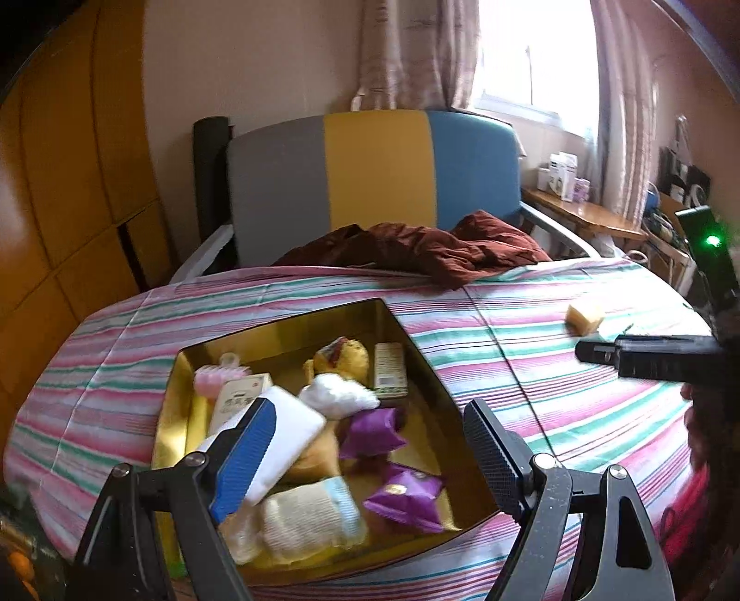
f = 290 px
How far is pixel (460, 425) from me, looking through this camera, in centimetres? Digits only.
22.1
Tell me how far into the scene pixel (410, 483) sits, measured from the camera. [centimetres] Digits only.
18.4
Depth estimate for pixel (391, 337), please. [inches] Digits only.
13.6
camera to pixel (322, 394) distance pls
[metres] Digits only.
0.240
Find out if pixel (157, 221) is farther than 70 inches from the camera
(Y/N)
N
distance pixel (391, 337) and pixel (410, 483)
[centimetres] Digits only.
19.0
